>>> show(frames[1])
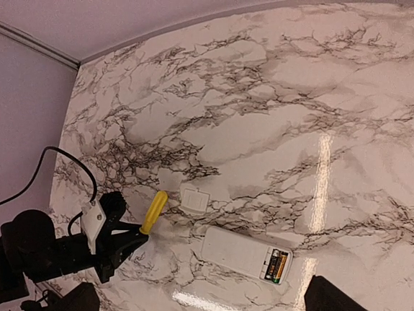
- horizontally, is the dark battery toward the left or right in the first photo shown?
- right
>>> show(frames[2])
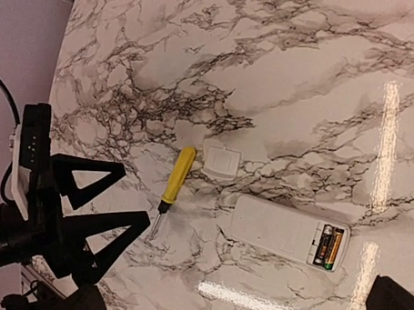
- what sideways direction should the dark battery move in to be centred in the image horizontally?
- left
